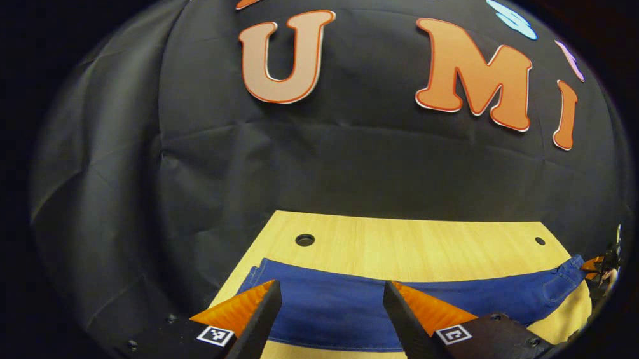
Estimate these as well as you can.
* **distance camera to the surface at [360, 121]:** 0.50 metres.
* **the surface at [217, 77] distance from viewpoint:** 0.50 metres.
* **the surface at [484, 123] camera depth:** 0.39 metres.
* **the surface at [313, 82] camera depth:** 0.45 metres.
